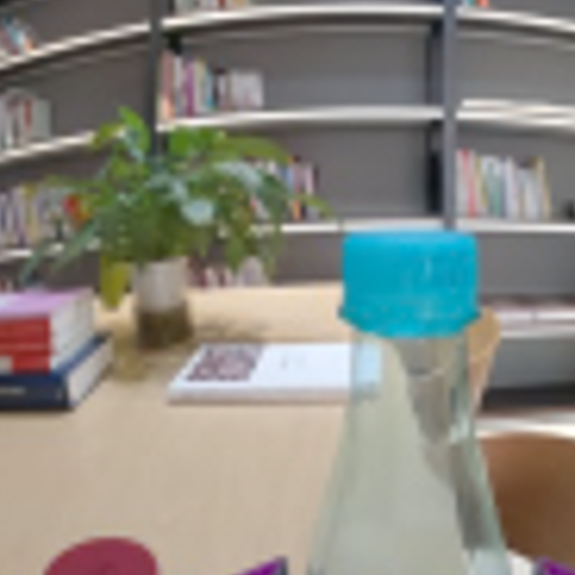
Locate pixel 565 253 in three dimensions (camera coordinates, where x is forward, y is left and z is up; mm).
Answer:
(2217, -1225, 180)

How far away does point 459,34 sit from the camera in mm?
2038

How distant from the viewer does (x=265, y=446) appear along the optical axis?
508 mm

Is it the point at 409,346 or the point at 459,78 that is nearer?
the point at 409,346

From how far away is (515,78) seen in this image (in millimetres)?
2055

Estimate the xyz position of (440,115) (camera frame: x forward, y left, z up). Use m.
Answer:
(1.853, -0.523, 0.632)

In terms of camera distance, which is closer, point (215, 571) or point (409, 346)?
point (409, 346)

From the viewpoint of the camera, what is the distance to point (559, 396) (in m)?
2.236

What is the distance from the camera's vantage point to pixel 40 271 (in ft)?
7.902

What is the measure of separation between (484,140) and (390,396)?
7.364 ft

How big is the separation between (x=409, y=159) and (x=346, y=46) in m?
0.549

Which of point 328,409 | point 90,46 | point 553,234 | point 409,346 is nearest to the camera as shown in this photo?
point 409,346

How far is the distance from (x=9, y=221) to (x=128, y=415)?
1.975m

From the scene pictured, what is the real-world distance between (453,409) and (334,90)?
7.209 ft

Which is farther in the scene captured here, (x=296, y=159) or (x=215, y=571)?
(x=296, y=159)

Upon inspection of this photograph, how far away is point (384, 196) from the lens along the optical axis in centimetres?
220.7

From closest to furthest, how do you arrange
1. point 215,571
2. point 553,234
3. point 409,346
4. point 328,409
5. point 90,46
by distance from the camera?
point 409,346 < point 215,571 < point 328,409 < point 90,46 < point 553,234

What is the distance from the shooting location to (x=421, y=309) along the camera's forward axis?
0.112 m

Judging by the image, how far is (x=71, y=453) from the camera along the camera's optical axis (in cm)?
51.1

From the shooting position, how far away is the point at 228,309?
108.4cm

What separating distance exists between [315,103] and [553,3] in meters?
1.151

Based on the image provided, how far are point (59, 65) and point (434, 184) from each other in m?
1.787

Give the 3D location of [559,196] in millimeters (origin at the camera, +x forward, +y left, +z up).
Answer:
(2143, -1152, 423)
